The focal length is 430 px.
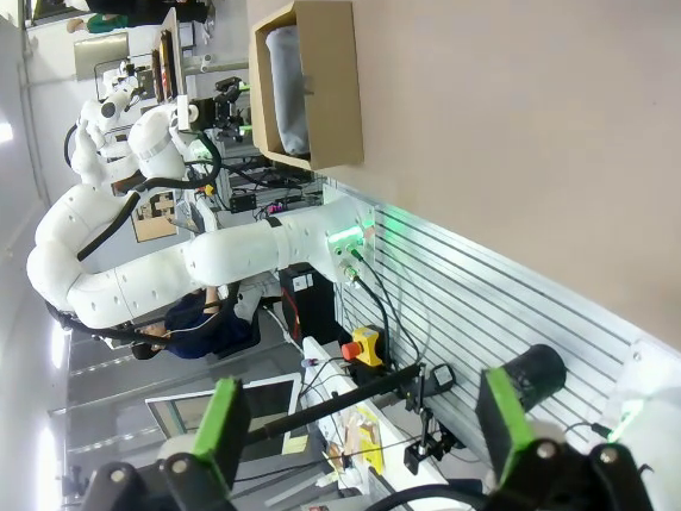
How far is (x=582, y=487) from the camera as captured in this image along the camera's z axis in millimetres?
81

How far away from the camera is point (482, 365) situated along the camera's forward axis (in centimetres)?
70.4

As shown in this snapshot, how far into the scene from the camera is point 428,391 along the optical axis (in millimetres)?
791

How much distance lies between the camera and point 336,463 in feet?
3.85

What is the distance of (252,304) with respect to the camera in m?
2.94

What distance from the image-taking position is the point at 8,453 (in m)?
2.04

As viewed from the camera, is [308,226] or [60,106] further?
[60,106]

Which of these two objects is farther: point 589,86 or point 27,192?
point 27,192

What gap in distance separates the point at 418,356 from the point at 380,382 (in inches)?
9.30

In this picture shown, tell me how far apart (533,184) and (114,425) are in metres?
3.69

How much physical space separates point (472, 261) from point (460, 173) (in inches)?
10.44

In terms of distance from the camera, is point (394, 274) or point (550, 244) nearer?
point (550, 244)

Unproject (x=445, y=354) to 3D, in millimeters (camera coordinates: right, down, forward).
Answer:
(204, 190, 797)

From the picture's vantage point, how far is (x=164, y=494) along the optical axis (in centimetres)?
8.3

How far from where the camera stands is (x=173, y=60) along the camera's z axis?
209.4cm

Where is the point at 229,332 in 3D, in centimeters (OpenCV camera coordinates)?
(-79.4, 54.8, 295.0)

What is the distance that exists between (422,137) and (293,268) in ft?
6.68

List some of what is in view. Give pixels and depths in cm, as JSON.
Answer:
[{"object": "box", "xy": [326, 85], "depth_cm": 56.3}, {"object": "grey pouch", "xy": [288, 79], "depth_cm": 61.0}]
